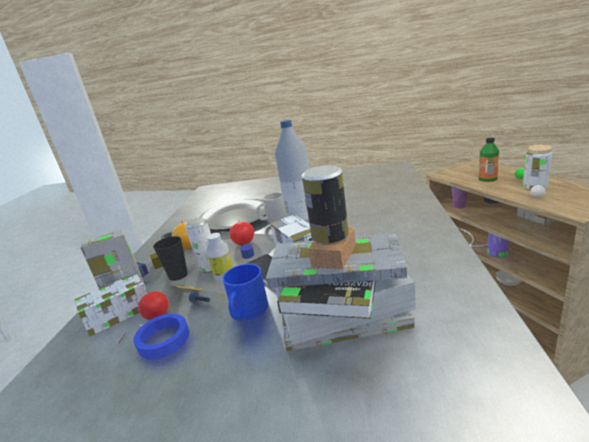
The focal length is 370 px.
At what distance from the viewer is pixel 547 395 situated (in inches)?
19.30

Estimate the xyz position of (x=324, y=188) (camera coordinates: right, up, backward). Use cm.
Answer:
(4.6, 5.1, -57.5)

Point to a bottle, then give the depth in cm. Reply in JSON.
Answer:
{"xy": [292, 171], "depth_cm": 97.5}

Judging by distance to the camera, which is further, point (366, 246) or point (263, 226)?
point (263, 226)

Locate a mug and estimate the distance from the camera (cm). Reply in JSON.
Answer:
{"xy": [245, 293], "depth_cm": 71.0}

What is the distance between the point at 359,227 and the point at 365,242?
34.8 centimetres

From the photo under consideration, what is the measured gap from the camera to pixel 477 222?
144.5 centimetres

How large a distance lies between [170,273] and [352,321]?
1.623ft

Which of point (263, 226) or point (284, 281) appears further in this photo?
point (263, 226)

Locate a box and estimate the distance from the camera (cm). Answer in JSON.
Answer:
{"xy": [332, 253], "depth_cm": 60.6}

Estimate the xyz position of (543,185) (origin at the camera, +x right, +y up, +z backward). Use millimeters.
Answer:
(869, 122, -1281)

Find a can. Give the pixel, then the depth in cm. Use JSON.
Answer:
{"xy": [326, 204], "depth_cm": 58.6}

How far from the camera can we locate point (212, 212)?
128.2cm

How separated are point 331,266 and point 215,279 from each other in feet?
1.24

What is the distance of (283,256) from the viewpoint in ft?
2.25

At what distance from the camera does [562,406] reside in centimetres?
47.4

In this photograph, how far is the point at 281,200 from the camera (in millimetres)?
1128

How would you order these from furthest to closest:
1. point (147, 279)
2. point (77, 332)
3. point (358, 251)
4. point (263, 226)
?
1. point (263, 226)
2. point (147, 279)
3. point (77, 332)
4. point (358, 251)

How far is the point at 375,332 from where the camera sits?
0.64 meters

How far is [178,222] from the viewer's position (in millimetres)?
1287

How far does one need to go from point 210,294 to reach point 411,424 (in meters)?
0.51
